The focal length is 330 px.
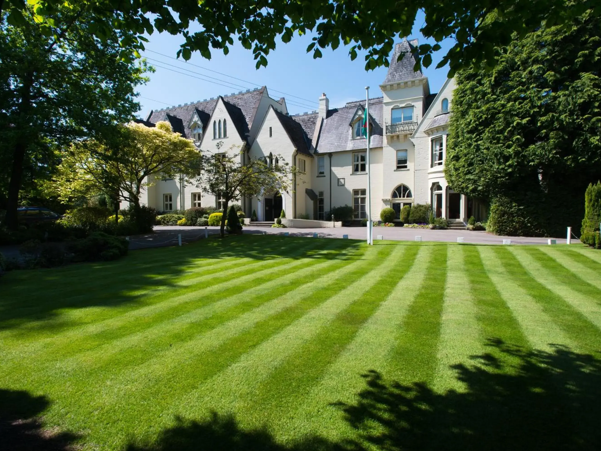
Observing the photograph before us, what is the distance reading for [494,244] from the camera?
16871 millimetres

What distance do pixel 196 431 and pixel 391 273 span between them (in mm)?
8152

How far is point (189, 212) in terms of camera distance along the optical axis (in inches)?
1347

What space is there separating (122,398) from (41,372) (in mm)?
1272

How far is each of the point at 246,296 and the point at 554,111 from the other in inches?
869

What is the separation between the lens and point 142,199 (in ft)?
137

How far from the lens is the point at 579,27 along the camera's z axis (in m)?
18.9

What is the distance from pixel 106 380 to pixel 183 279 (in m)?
5.31

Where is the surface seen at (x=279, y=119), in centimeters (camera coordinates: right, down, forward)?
(-222, -1096, 3369)

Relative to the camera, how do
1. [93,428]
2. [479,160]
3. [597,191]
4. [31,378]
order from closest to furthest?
[93,428]
[31,378]
[597,191]
[479,160]

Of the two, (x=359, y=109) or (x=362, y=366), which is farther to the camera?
(x=359, y=109)

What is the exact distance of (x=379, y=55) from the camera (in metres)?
5.14

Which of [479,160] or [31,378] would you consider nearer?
[31,378]

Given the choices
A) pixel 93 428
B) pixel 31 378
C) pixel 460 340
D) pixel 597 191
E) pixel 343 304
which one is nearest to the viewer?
pixel 93 428

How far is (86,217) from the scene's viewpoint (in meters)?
22.6

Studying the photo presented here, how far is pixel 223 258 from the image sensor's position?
13.1 m

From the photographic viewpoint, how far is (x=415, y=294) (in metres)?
7.62

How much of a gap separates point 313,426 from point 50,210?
3328cm

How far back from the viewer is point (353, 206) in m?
34.0

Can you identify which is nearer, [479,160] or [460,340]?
[460,340]

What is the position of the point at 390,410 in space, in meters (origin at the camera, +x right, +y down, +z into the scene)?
(0.88, 1.81, 3.24)

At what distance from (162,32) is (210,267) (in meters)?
7.61

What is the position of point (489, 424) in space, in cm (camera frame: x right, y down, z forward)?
(174, 184, 310)
